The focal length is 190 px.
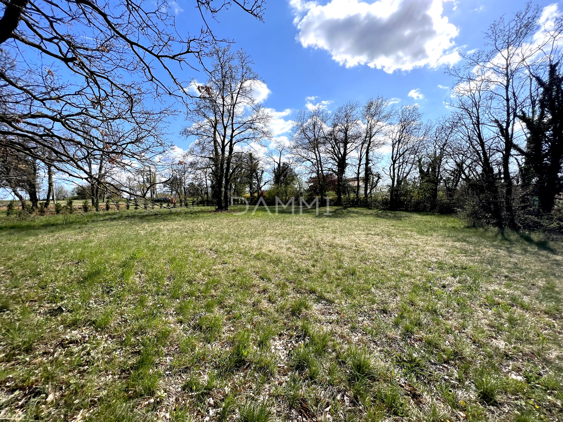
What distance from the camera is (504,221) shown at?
1087 cm

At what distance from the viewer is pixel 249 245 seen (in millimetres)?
7684

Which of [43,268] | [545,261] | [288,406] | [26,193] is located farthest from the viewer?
[26,193]

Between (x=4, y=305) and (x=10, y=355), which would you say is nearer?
(x=10, y=355)

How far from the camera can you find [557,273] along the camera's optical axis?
5438 millimetres

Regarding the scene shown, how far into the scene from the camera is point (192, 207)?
16.7ft

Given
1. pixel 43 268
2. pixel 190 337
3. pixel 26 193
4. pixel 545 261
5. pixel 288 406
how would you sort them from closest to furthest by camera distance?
pixel 288 406 → pixel 190 337 → pixel 43 268 → pixel 545 261 → pixel 26 193

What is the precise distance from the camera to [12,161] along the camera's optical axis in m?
4.27

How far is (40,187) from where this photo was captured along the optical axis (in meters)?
7.93

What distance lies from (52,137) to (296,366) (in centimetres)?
517

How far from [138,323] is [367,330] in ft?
12.0

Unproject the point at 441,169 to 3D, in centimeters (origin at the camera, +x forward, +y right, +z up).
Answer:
(2214, 1878, 483)

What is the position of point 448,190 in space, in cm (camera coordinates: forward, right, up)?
(2028, 1796, 222)

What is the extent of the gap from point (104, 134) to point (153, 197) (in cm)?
138

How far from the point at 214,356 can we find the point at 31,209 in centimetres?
2005

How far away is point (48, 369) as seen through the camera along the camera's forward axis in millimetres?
2041

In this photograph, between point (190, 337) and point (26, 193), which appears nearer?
point (190, 337)

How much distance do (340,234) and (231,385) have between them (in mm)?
9055

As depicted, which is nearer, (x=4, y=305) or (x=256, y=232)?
(x=4, y=305)

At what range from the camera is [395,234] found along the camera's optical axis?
34.6 feet

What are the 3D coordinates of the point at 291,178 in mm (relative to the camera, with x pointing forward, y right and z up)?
(30641, 1545, 5349)

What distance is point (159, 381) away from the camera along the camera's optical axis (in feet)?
6.95

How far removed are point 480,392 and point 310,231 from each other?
8.80m
